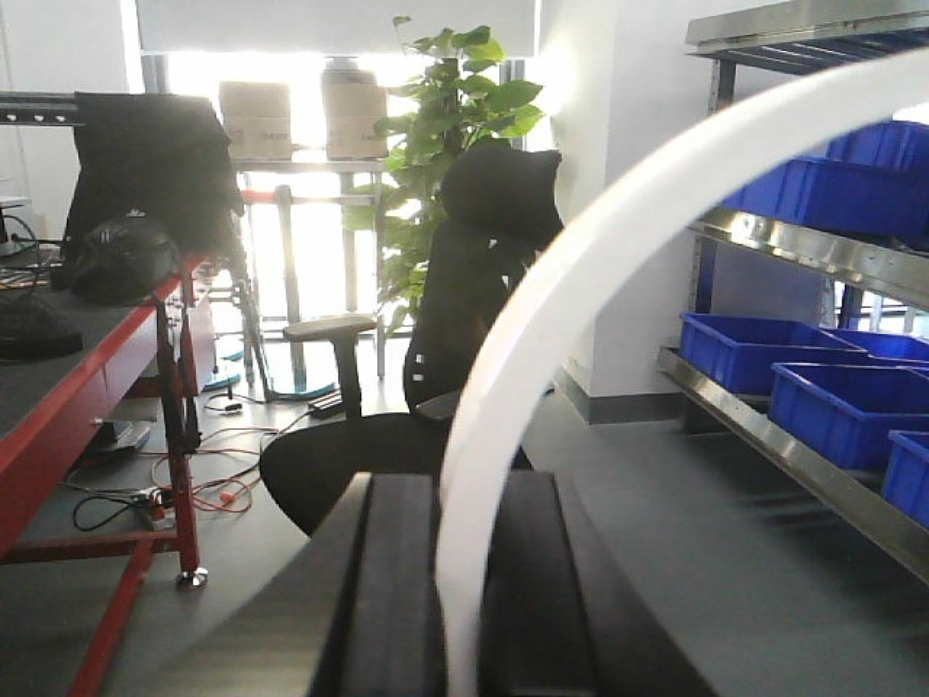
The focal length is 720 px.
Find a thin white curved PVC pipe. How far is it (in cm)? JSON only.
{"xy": [665, 192], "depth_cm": 8.2}
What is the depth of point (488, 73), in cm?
311.4
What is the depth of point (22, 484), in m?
0.92
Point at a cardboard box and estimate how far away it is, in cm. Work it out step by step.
Pixel: (256, 108)
Endpoints: (256, 83), (256, 157)
Span in the image = 157 - 83 = 74 px
True span ~ 26.2 cm
Depth = focal length * true span / span in the image = 720 * 26.2 / 74 = 254.9 cm
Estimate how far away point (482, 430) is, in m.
0.09
